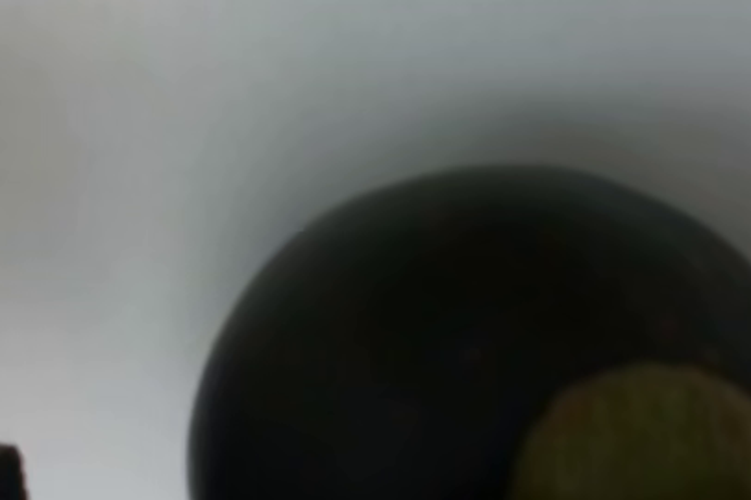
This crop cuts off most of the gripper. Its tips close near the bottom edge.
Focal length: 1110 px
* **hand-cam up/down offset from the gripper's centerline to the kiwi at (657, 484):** up 23 mm
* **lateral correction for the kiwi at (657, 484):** right
